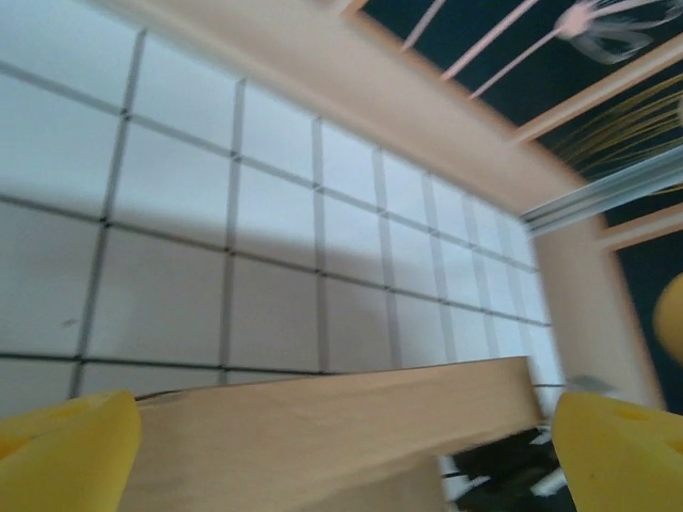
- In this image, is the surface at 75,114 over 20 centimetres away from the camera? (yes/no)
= Yes
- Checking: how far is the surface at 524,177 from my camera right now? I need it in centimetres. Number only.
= 72.0
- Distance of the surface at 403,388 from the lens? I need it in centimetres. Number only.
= 21.9
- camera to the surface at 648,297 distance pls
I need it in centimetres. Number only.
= 68.3
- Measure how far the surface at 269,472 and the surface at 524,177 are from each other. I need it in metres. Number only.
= 0.692
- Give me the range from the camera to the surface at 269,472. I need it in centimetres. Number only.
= 16.3
